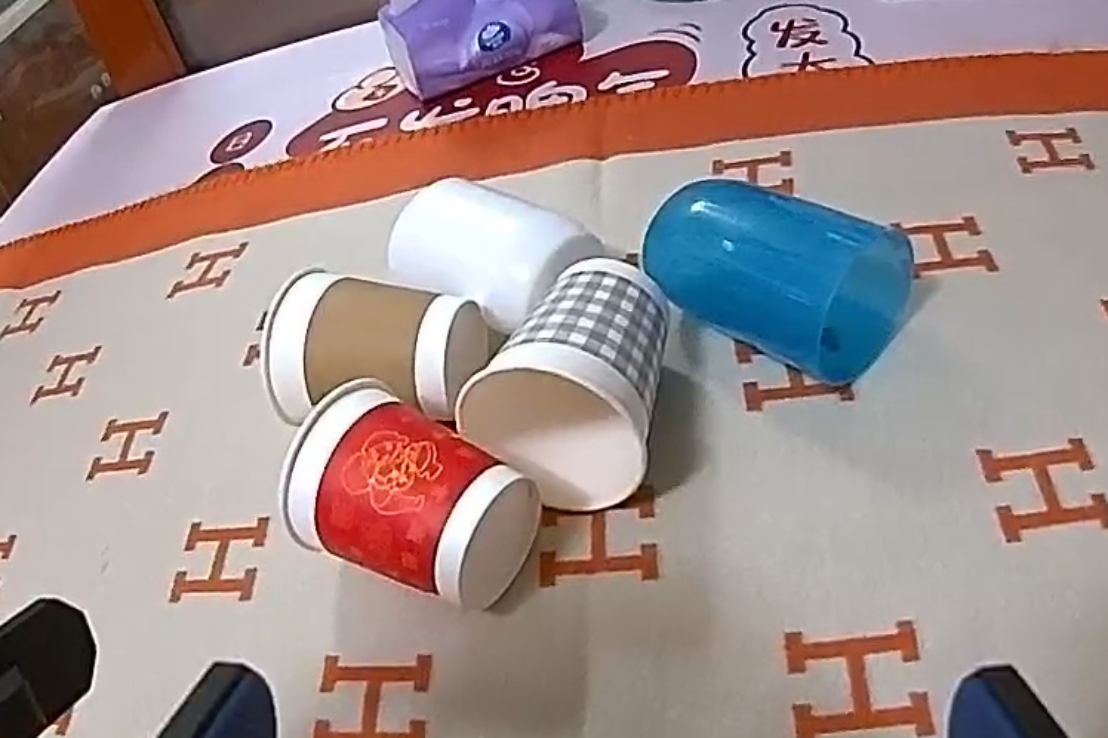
I need the length of the blue plastic cup near (x=781, y=279). Answer in centimeters.
11.7
The red paper cup near (x=411, y=494) is how far from the camera? Answer in centimeters.
30.8
i need the depth for the checked cup near (x=573, y=380)
Answer in centimeters.
31.4
Check whether the width of the blue plastic cup near (x=781, y=279) is under 4 cm. (yes/no)
no
Compute the depth of the brown-sleeved cup near (x=374, y=346) in camera coordinates. Answer in centimeters.
37.4
Q: distance between the blue plastic cup near (x=781, y=279) and the white cup near (x=480, y=249)? Answer in centimeters.
14.0
